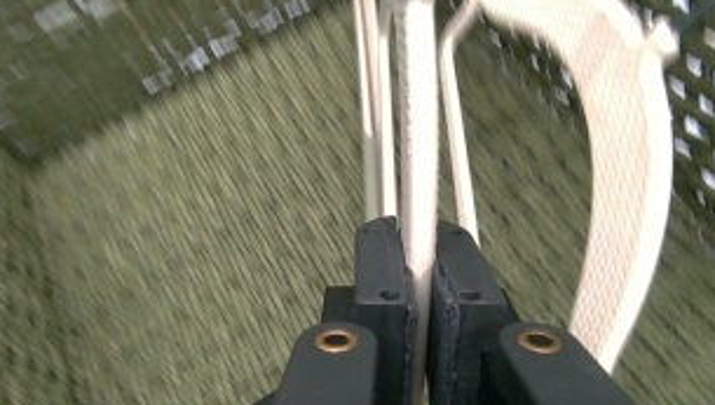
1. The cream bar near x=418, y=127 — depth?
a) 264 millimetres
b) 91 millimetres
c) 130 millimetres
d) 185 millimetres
b
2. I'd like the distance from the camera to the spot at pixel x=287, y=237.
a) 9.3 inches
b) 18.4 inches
a
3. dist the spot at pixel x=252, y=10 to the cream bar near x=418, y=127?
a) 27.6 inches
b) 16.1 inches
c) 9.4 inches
c
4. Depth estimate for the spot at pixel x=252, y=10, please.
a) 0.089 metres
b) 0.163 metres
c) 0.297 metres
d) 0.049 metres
c
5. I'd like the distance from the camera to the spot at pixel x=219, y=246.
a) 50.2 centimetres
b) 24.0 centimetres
b
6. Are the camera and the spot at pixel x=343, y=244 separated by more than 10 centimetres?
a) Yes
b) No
a
